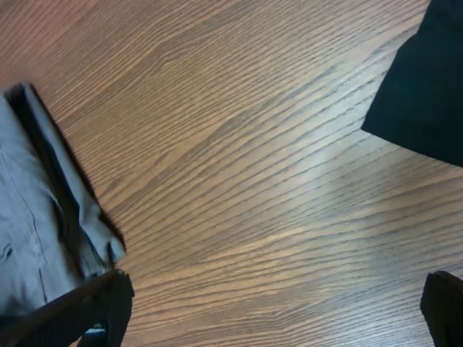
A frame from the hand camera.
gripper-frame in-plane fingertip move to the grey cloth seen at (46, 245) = left: 30.3 cm / down: 18.5 cm
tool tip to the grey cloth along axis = 25.6 cm
